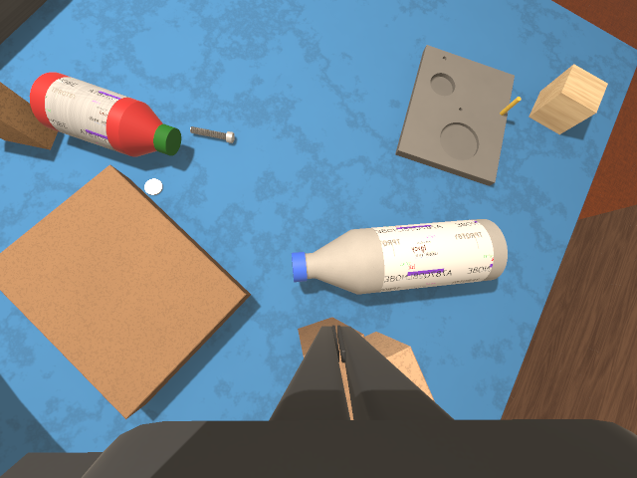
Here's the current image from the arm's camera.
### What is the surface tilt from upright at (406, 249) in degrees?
83

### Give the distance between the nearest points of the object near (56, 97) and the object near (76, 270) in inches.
0.7

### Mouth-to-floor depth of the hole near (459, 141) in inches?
0.2

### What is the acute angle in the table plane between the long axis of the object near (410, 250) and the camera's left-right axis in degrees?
6

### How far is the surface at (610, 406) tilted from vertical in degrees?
0

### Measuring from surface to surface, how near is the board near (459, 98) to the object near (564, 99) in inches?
1.5

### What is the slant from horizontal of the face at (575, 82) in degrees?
0

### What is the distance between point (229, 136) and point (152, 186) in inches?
4.1

